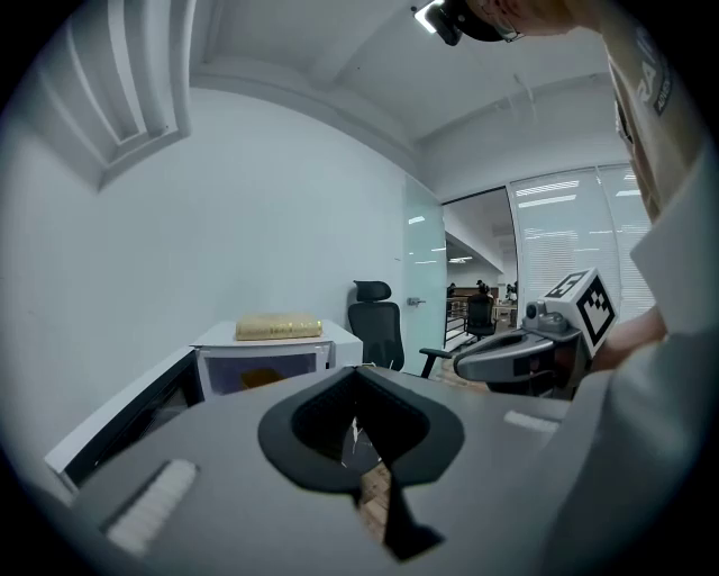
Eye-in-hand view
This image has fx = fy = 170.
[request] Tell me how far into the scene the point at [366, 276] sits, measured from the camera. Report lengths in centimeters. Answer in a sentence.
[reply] The point at [366, 276] has a depth from the camera of 136.1 cm.
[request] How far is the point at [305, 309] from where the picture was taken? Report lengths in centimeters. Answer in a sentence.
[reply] In camera coordinates, the point at [305, 309] has a depth of 105.2 cm.
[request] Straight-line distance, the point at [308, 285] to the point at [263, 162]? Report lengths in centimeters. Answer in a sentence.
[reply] The straight-line distance between the point at [308, 285] and the point at [263, 162] is 86.5 cm.
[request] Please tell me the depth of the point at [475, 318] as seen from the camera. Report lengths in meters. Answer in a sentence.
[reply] The distance between the lens and the point at [475, 318] is 2.841 m.
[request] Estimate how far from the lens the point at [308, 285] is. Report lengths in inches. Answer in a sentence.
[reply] The camera is separated from the point at [308, 285] by 42.0 in.
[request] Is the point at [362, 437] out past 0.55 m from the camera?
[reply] no
